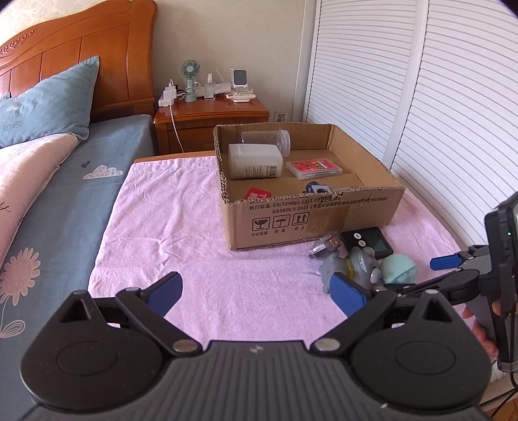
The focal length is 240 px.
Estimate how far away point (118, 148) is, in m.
0.686
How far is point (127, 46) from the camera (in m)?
0.759
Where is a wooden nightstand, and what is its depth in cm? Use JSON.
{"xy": [197, 119], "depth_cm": 87.7}
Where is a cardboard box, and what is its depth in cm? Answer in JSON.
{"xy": [292, 215], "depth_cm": 27.5}
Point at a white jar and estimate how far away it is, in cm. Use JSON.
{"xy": [249, 160], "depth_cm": 36.7}
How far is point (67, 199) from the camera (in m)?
0.482
